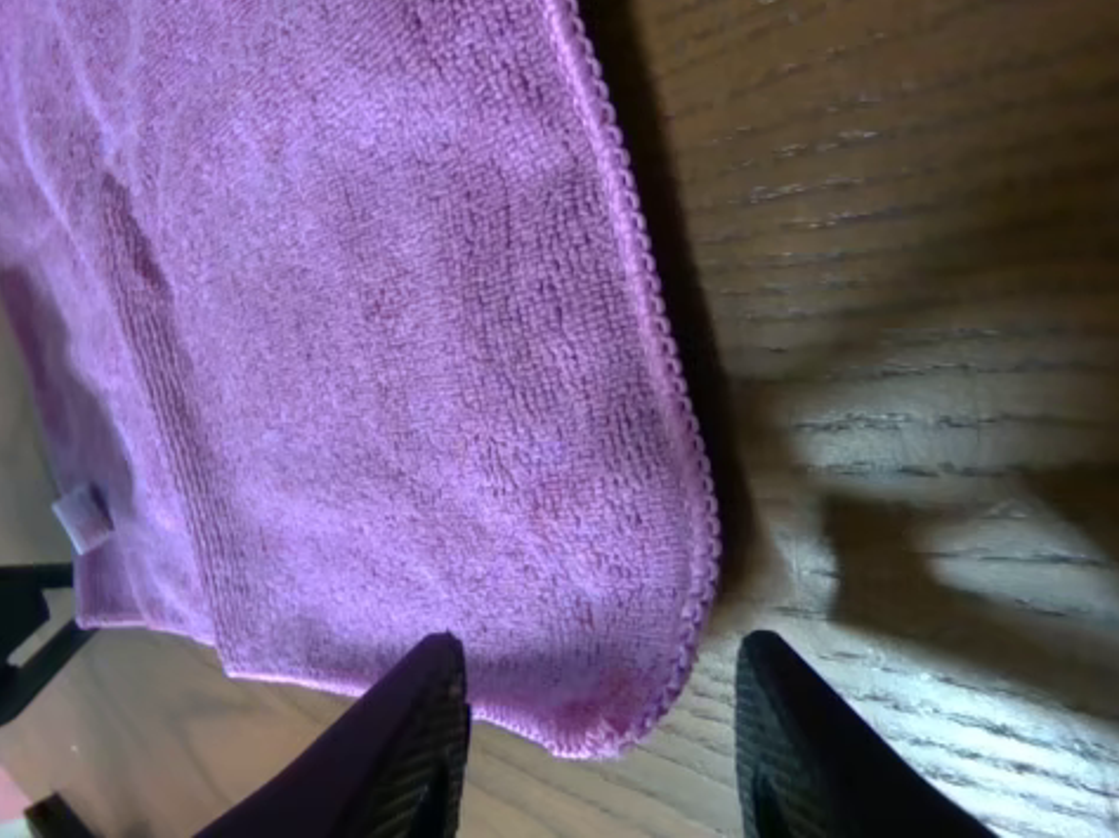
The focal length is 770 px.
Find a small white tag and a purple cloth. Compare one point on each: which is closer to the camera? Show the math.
Small white tag: at (76, 508), depth ≈ 27.8 cm
Purple cloth: at (308, 223), depth ≈ 15.0 cm
Depths: 15.0 < 27.8
Closer: purple cloth
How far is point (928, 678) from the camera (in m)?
0.094
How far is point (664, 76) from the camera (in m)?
0.096
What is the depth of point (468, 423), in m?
0.131
